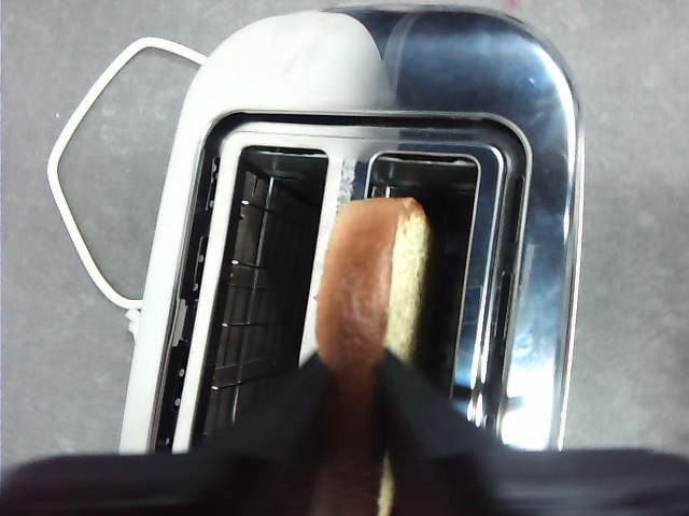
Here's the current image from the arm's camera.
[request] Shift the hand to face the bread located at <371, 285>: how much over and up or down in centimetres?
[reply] Move 0.3 centimetres right and 2.8 centimetres up.
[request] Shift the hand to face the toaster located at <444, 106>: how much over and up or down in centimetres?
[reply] Move 3.0 centimetres right and 6.1 centimetres up.
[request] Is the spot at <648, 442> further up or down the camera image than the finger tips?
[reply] In the camera image, the spot at <648, 442> appears further down.
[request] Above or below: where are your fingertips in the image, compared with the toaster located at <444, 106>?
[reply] The fingertips appear below the toaster located at <444, 106> in the image.
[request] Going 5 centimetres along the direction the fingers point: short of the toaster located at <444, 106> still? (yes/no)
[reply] Yes.
